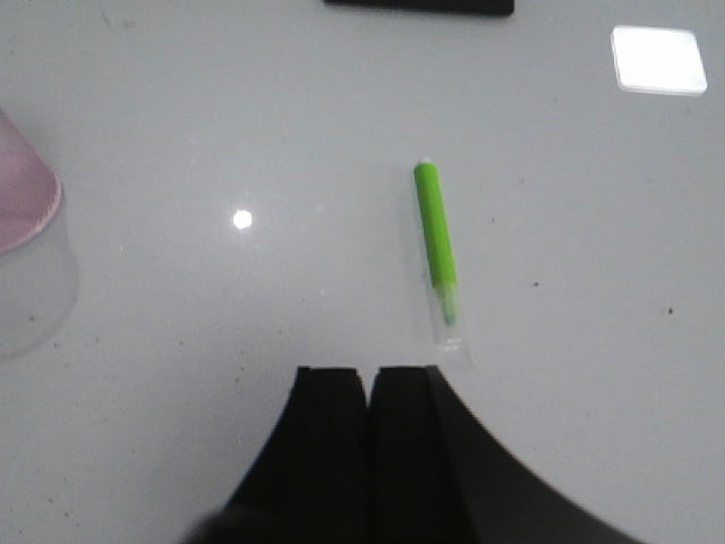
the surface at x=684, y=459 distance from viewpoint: 30 cm
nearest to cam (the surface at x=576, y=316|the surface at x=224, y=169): The surface at x=576, y=316
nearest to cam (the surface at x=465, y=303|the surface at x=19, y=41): The surface at x=465, y=303
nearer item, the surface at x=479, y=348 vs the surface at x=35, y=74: The surface at x=479, y=348
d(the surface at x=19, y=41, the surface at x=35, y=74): 4 cm
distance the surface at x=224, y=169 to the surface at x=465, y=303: 19 cm
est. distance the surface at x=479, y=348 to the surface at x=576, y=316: 6 cm
